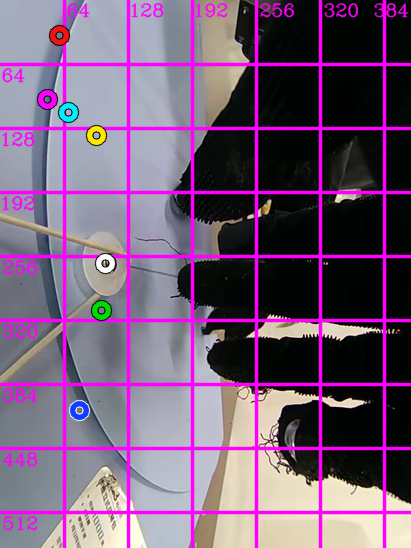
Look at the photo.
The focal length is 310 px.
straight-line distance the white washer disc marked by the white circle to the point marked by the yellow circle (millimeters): 52
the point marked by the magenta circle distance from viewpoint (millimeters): 114
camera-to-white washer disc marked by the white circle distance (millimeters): 128
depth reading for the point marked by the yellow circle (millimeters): 134
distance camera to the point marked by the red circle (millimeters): 122
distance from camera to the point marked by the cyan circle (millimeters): 119
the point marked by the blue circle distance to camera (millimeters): 110
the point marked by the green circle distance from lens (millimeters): 126
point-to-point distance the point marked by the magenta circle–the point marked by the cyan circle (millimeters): 7
